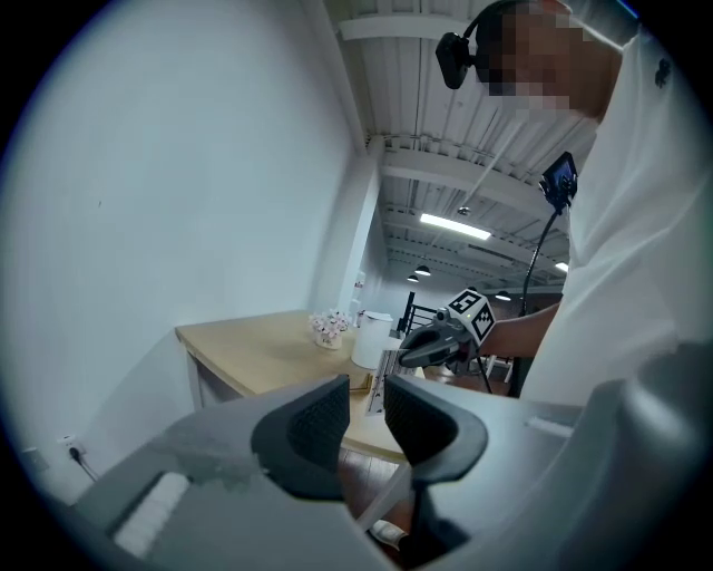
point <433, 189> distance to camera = 2.431 meters
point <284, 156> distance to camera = 0.770 meters
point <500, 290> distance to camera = 4.372 meters
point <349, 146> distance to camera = 1.420 meters
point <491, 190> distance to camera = 1.588 meters
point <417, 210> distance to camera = 3.205 meters
